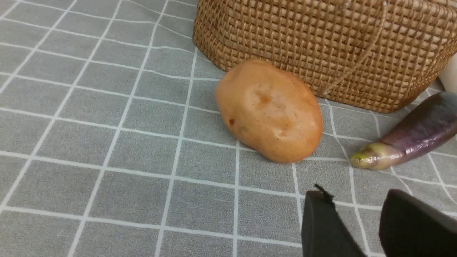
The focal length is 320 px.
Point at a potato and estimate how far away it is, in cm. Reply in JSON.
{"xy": [269, 110], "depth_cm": 23.6}
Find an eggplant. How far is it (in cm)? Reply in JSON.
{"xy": [411, 137], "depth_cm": 29.3}
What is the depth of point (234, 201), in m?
0.240
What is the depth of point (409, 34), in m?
0.274
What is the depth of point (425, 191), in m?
0.296
